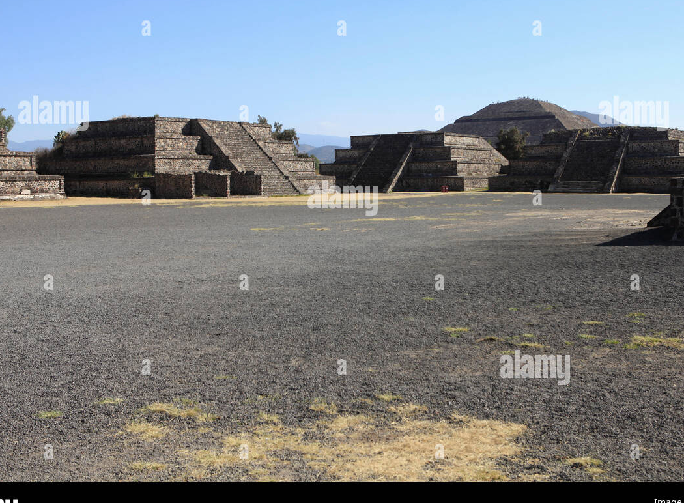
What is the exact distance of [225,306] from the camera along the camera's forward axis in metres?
7.72

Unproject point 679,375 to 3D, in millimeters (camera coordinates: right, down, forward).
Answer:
(2502, 920, 5067)

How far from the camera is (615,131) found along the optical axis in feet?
162

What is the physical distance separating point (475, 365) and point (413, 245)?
8.03 metres

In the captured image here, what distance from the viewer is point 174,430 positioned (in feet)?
13.7

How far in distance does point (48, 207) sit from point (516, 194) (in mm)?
25299

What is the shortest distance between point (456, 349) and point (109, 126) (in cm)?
3999

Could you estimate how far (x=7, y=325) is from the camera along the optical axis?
689cm

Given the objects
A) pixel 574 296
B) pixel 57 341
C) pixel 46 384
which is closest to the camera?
pixel 46 384

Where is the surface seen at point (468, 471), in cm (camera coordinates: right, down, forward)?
(66, 114, 358)

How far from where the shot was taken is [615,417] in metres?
4.25

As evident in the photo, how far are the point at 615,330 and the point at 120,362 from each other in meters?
4.46

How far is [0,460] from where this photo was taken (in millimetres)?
3746

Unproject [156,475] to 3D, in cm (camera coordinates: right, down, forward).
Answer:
(-95, 115, 354)

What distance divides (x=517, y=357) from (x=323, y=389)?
5.63 ft

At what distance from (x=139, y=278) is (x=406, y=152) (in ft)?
144

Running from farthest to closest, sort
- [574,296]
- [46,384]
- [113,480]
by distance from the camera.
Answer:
[574,296]
[46,384]
[113,480]

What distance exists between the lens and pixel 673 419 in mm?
4207

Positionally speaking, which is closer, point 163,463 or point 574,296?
point 163,463

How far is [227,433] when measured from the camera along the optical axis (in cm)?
411

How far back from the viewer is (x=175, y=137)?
4064 cm

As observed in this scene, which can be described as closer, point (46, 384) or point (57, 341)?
point (46, 384)

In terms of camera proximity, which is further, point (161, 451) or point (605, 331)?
point (605, 331)
